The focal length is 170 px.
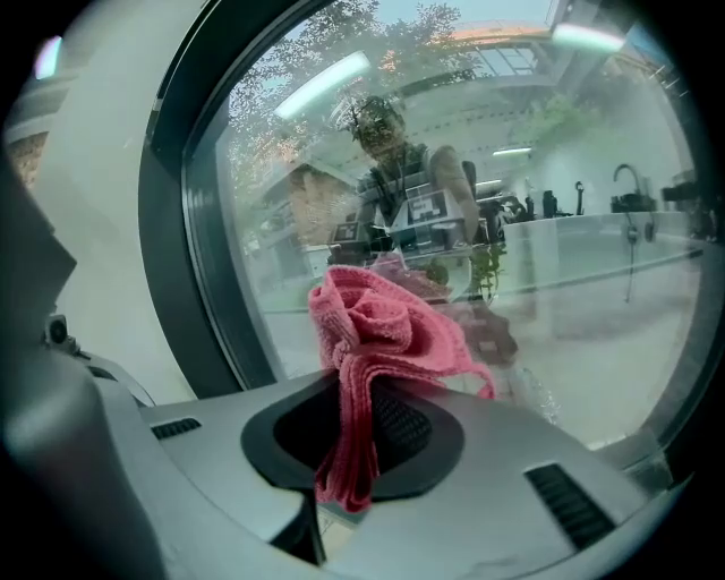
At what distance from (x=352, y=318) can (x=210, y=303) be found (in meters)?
0.352

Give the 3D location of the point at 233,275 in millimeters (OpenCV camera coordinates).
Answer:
(-284, -25, 337)

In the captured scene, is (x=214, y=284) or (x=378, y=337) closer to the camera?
(x=378, y=337)

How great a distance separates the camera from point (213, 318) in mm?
286

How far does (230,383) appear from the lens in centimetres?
29.2

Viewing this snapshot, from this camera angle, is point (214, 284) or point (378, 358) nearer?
point (378, 358)

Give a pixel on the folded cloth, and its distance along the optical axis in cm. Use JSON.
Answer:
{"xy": [380, 330], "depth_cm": 9.8}

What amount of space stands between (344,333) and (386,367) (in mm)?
32

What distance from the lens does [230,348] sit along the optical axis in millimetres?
306

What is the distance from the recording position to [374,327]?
9.8cm

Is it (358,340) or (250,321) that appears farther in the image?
(250,321)

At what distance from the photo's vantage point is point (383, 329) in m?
0.098

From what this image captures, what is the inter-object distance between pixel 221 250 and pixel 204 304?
0.121m

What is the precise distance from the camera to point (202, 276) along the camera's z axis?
0.274 m

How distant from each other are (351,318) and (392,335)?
26mm

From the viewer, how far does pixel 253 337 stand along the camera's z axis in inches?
14.22

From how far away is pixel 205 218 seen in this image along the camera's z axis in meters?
0.279

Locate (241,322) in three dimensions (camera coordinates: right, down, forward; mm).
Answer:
(-268, 80, 341)
